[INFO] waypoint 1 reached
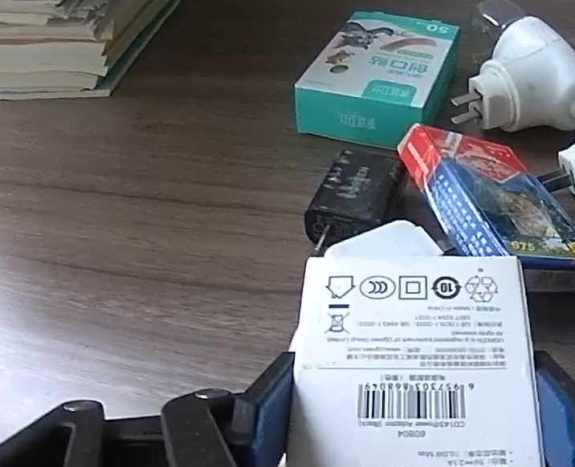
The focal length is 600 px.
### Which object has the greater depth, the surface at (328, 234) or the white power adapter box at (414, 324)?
the surface at (328, 234)

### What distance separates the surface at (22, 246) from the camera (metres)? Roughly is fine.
0.29 m

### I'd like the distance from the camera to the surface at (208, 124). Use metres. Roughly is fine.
0.35 m

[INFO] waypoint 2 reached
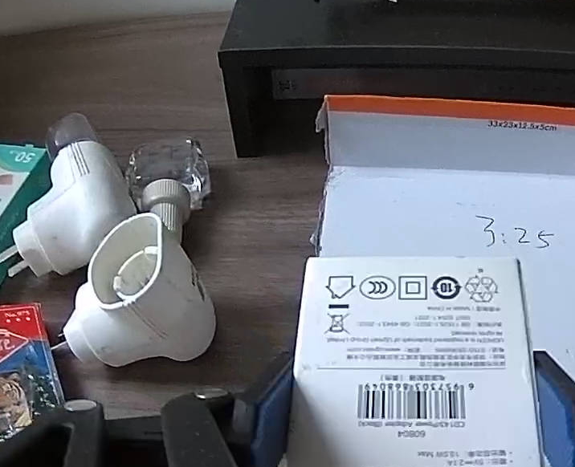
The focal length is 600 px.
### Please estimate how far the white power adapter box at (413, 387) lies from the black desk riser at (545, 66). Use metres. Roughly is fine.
0.25 m

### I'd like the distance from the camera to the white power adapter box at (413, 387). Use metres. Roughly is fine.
0.13 m

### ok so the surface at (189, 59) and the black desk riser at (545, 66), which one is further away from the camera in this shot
the surface at (189, 59)

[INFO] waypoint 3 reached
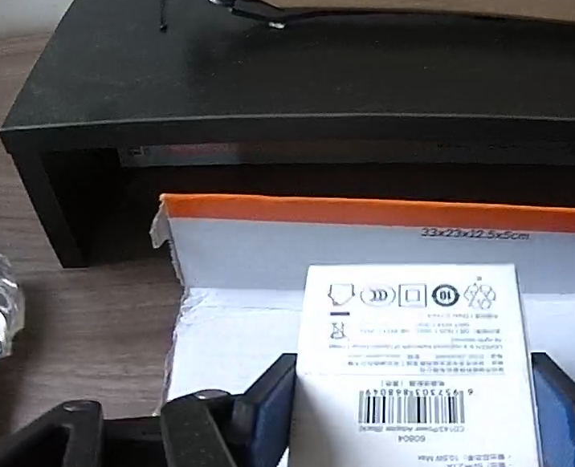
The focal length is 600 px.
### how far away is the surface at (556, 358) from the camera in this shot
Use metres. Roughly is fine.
0.21 m

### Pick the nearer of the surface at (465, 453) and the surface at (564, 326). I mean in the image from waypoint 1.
the surface at (465, 453)

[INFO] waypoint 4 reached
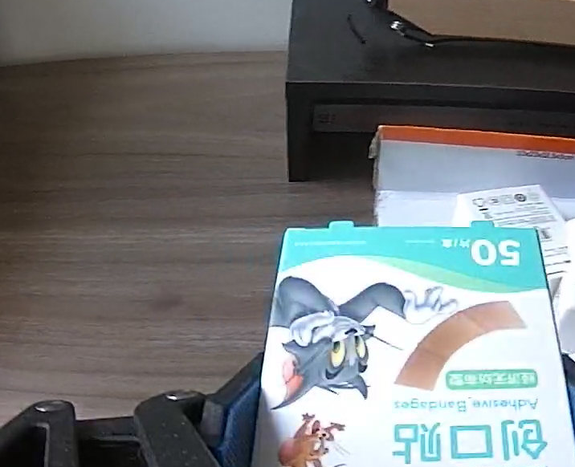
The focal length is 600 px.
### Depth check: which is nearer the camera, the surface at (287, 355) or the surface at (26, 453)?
the surface at (26, 453)

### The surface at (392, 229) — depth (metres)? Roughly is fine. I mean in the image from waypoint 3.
0.21 m

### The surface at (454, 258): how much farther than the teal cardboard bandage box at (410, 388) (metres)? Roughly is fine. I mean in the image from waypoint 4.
0.02 m

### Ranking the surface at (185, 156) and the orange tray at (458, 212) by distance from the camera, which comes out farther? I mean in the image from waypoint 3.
the surface at (185, 156)

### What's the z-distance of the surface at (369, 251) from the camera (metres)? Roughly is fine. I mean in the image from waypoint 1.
0.23 m

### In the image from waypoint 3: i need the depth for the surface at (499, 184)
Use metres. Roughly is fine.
0.28 m

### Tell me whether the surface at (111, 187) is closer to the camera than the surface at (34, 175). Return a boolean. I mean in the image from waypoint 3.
false

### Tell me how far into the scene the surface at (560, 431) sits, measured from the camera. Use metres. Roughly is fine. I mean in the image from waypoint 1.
0.10 m

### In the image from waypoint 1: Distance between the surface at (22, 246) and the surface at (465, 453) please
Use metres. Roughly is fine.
0.25 m

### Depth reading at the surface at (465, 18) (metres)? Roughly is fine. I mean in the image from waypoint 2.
0.33 m

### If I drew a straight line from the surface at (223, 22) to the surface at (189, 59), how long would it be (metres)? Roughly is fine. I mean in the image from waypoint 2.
0.06 m

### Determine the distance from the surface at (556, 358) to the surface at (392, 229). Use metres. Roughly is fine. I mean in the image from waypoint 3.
0.08 m

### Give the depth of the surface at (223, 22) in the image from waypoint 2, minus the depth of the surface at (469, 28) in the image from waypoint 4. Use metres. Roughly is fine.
0.12 m

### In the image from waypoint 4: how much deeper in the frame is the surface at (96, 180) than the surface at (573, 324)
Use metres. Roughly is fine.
0.15 m

